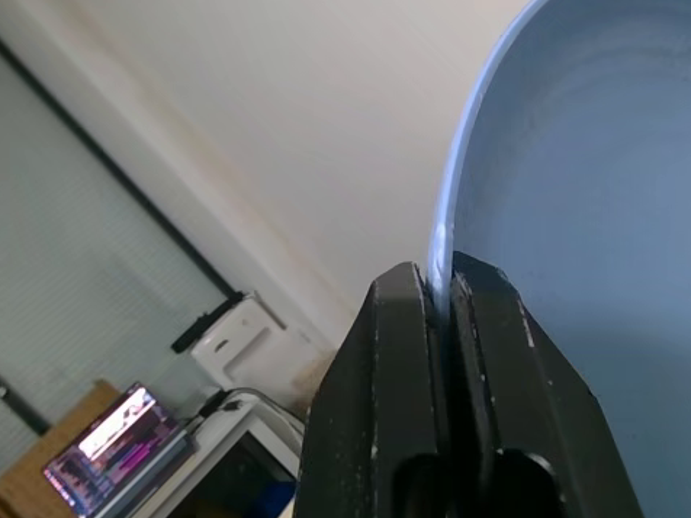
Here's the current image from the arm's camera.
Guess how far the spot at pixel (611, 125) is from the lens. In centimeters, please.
Roughly 13.6 cm
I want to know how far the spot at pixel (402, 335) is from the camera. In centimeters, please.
Roughly 7.0 cm
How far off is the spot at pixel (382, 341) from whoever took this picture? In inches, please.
Roughly 2.8 in
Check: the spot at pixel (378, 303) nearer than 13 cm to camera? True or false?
True
